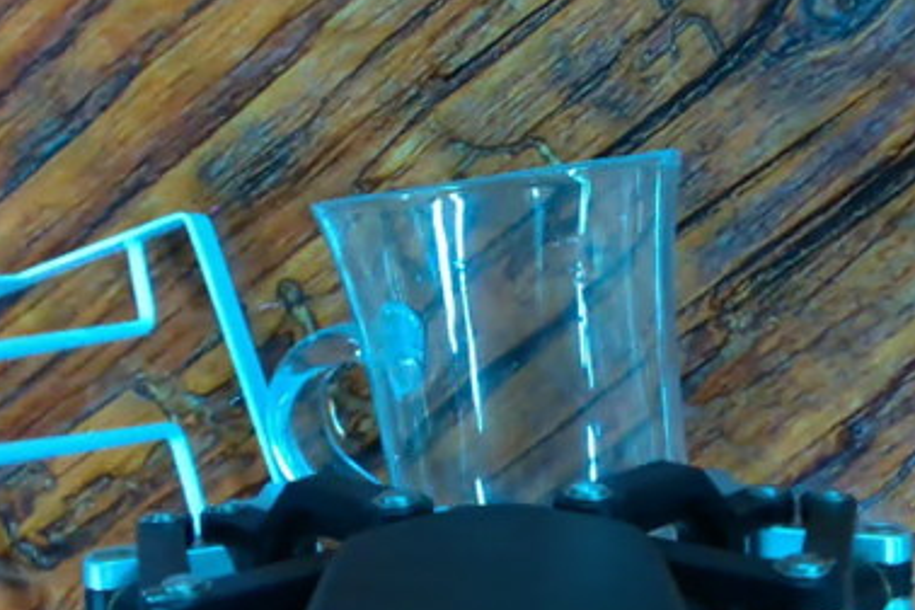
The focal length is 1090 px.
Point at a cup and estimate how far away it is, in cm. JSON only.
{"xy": [509, 340], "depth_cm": 27.1}
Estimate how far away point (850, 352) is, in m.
0.300
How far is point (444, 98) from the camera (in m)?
0.317
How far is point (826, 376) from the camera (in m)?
0.301
